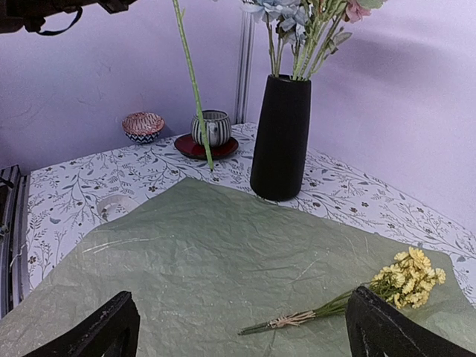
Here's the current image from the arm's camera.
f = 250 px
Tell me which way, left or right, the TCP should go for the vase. From the hand's current position, the vase is to the right.
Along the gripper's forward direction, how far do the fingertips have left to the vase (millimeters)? For the fingertips to be even with the vase, the arm must advance 325 millimetres.
